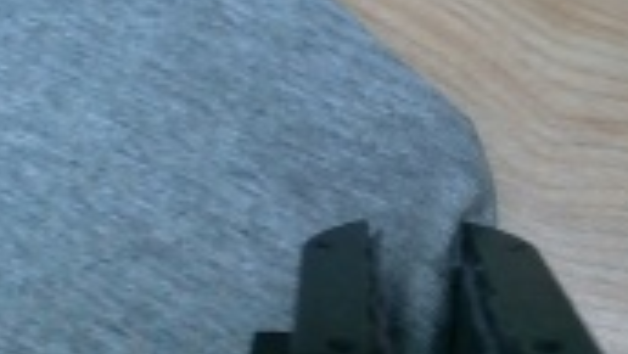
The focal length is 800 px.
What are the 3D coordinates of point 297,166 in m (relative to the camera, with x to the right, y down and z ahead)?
(-0.002, -0.001, 0.104)

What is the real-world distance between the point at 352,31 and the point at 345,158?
1.28 inches

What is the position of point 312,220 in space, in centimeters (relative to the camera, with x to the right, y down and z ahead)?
(0.0, 0.5, 9.4)

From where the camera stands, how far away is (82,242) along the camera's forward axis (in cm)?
11.5

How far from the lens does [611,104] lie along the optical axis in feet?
0.395

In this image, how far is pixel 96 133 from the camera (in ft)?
0.393

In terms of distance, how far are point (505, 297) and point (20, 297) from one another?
7.0 centimetres

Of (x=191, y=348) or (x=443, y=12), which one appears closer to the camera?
(x=191, y=348)

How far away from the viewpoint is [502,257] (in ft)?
0.284

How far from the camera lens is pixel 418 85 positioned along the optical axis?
0.370 feet

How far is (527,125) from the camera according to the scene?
0.120 meters

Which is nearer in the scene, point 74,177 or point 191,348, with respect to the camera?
point 191,348

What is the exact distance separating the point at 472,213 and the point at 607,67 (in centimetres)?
4.5

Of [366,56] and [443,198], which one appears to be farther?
[366,56]

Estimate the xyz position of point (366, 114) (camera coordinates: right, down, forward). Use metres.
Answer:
(0.007, -0.008, 0.103)

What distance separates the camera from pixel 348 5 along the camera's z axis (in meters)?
0.128

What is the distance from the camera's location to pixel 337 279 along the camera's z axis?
0.272 ft

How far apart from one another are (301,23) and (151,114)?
2.6 cm

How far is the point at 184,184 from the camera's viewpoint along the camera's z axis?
0.382ft
